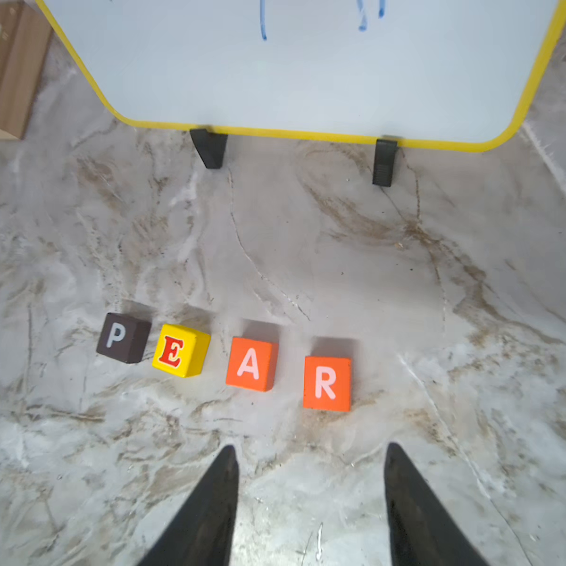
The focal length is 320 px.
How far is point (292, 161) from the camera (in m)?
0.244
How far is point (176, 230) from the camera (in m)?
0.258
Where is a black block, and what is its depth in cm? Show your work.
Position in the image: (121, 340)
Edges: (101, 332), (145, 344)
Size in pixels = √((145 − 101)² + (344 − 332)²) = 46 px
Actual size ≈ 3.3 cm
Depth = focal length × actual size ÷ size in pixels = 320 × 3.3 ÷ 46 = 23.0 cm
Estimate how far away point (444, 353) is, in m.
0.199
